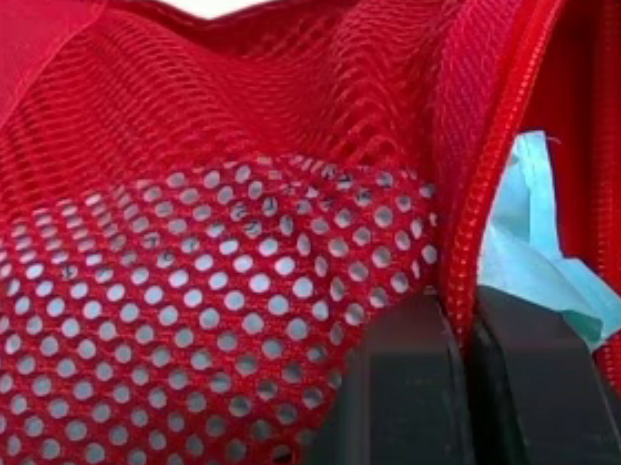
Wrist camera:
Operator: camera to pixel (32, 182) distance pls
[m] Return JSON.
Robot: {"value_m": 0.156}
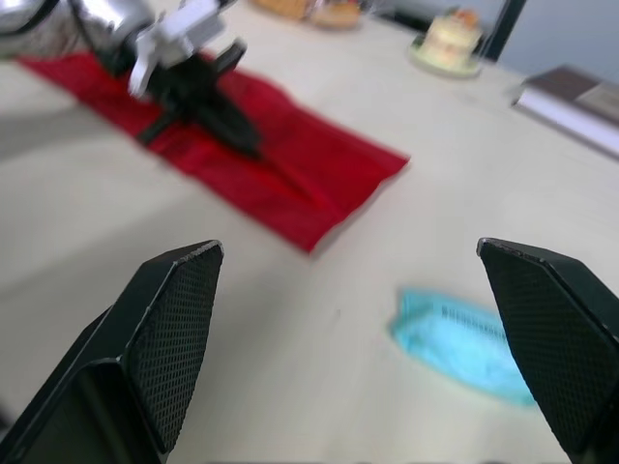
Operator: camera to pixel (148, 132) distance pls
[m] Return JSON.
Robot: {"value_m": 0.335}
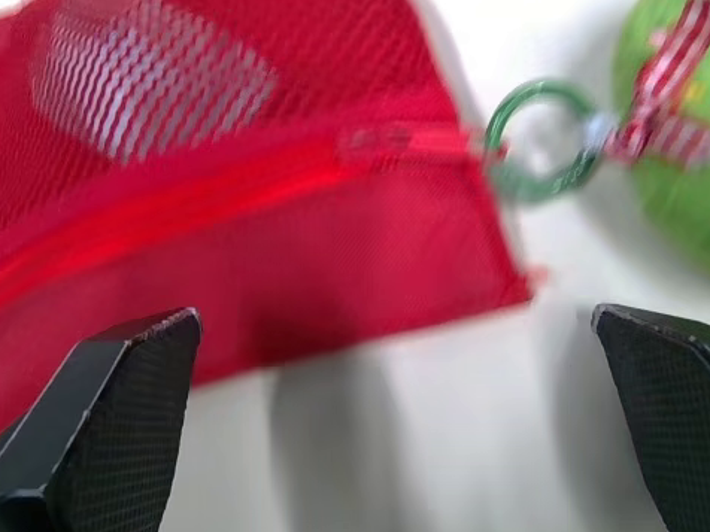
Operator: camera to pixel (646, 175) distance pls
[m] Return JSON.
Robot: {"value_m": 0.104}
